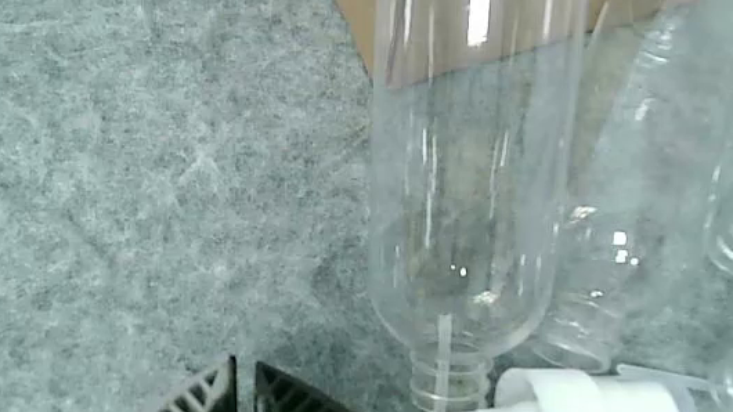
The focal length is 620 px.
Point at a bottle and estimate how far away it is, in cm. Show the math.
Location: (443, 118)
Opposite edges: (371, 171), (563, 181)
Size in pixels = sqrt((563 - 371)**2 + (181 - 171)**2) = 192 px
True size ~ 4.8 cm
Distance from the camera = focal length * true size / size in pixels = 620 * 4.8 / 192 = 15.5 cm
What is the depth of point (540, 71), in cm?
16.4
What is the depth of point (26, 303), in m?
0.157
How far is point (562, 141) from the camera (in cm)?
16.1
